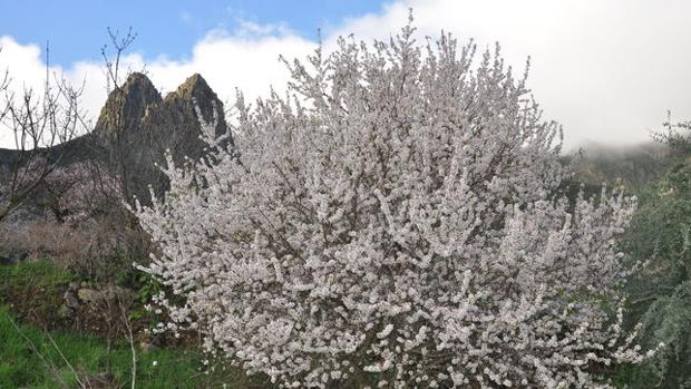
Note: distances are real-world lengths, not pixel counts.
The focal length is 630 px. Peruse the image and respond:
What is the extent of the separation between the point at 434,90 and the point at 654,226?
272 centimetres

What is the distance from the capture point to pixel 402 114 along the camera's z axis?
6.16m

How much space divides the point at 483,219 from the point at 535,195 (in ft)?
2.80

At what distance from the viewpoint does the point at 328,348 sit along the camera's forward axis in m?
4.89

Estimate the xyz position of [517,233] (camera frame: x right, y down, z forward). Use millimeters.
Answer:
(1212, 275, 4402)

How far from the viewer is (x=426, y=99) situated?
655cm

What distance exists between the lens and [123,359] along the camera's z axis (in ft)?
24.2

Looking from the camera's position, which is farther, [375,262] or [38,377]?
[38,377]

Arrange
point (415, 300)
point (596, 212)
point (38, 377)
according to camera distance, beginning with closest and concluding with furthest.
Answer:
point (415, 300), point (596, 212), point (38, 377)

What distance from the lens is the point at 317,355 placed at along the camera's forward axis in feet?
18.1

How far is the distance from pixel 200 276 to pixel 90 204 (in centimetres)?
769

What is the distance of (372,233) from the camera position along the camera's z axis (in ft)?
15.8

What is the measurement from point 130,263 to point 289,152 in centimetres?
494

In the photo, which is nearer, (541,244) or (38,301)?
(541,244)

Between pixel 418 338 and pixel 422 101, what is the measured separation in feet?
9.07

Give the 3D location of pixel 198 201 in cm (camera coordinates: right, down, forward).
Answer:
(-144, 7, 612)

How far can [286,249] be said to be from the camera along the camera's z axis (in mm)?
5492

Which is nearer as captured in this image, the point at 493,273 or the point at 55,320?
the point at 493,273

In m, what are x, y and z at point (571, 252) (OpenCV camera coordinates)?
(2.08, 0.54, 5.77)

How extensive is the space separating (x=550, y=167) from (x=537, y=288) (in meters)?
2.67

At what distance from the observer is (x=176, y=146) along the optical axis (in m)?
13.4

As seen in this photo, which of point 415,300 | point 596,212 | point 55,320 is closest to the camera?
point 415,300

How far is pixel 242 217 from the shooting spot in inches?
230
